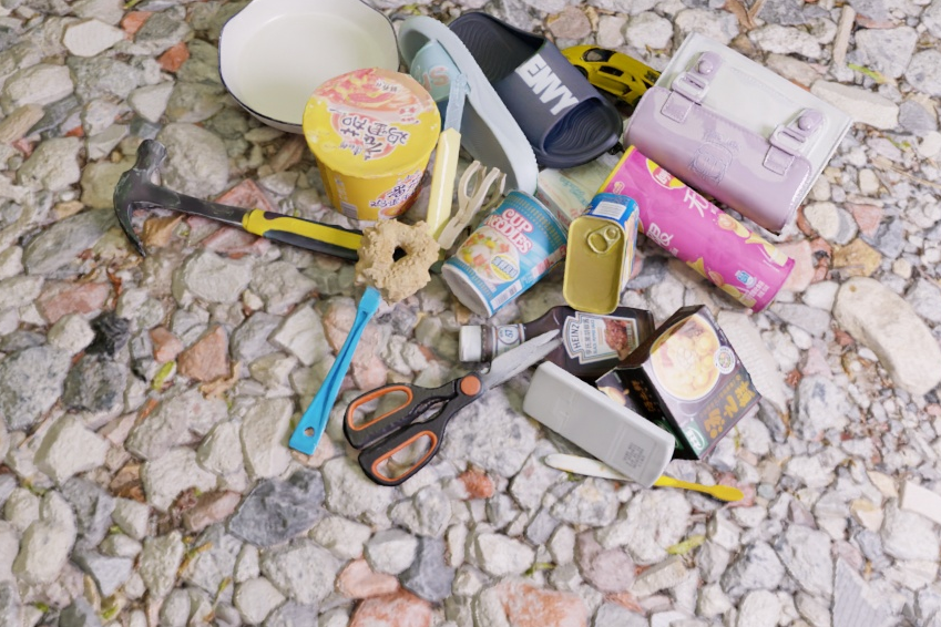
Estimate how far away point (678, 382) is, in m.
0.949
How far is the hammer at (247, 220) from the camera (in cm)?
105.4
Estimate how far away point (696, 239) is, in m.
1.026
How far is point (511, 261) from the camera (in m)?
0.983
